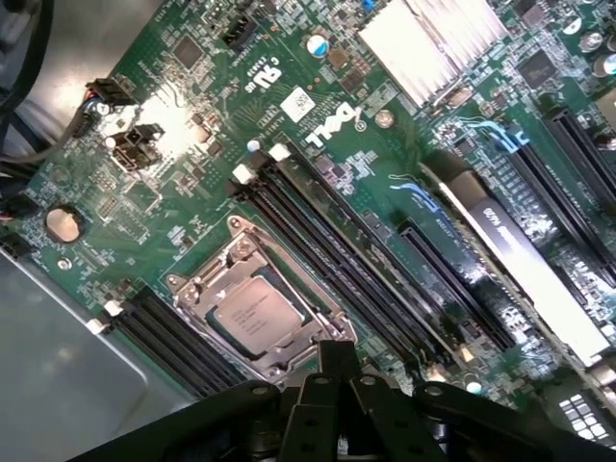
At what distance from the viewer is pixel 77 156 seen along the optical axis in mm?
207

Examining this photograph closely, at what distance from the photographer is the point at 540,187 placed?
6.74 inches

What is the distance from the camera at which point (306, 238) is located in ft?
0.666

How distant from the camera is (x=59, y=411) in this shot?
197 mm

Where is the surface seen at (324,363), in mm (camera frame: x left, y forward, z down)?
(-6, 124, 42)

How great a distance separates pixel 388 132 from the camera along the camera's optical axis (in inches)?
7.15

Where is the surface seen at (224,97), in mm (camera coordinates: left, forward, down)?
(41, 185, -68)

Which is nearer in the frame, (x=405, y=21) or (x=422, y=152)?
(x=405, y=21)

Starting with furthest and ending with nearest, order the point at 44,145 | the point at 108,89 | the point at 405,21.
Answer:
1. the point at 44,145
2. the point at 108,89
3. the point at 405,21

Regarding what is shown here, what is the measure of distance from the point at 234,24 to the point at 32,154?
0.154m

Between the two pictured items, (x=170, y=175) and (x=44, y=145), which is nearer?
(x=170, y=175)

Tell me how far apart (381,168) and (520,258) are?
0.275 ft

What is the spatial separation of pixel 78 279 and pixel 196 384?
0.101 meters

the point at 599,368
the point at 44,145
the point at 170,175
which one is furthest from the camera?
the point at 44,145

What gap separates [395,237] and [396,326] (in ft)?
0.172

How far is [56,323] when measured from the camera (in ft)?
0.742

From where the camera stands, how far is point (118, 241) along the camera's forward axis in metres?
0.223

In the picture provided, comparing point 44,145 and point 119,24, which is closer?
point 119,24

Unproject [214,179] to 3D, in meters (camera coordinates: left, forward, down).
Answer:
(0.050, 0.201, -0.030)

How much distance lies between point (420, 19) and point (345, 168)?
7.2 cm

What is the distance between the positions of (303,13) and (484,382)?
0.731 feet

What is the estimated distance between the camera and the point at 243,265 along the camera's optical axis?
0.681 ft

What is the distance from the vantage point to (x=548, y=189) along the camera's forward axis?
17.2 centimetres
